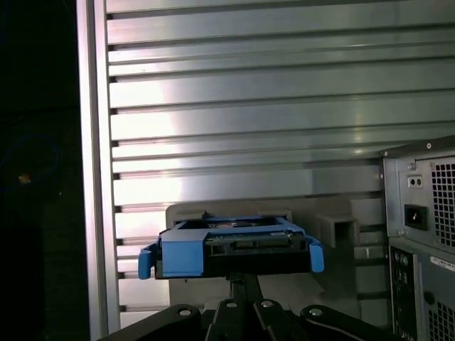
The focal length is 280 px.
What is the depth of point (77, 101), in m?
1.163
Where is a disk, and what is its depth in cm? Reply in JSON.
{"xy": [232, 249], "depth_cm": 18.1}
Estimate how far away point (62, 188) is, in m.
1.154
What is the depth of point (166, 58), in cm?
34.2
